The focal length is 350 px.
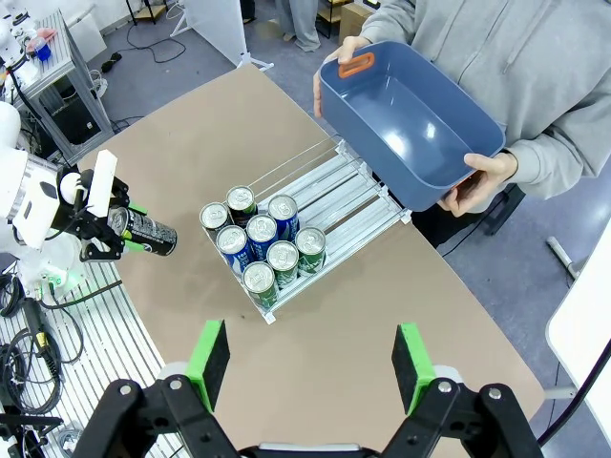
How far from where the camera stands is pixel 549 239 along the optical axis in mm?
1668

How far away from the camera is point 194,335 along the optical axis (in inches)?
25.17

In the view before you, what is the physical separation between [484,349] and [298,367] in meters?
0.390

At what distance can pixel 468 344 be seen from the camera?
63.2cm

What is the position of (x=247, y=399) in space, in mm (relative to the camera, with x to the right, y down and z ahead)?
(-107, 306, 594)

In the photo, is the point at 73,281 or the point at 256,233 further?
the point at 73,281

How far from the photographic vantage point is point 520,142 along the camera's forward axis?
48.2 cm

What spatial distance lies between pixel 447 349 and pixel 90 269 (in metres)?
0.912

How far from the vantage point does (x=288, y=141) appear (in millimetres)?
818

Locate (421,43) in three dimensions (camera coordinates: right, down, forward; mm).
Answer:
(225, -373, 563)

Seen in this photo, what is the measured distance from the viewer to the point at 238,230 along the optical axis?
0.572 m

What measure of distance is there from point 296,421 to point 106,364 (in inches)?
19.97

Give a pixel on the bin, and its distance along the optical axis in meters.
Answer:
(406,118), 0.583 meters

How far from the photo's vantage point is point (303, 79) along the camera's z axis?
2068 mm

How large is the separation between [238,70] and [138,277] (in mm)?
652

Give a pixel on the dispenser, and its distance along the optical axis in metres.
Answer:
(334,191), 0.759 metres

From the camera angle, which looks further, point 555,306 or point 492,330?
point 555,306

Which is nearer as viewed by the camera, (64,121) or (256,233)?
(256,233)

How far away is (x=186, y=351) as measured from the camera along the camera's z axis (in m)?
0.626
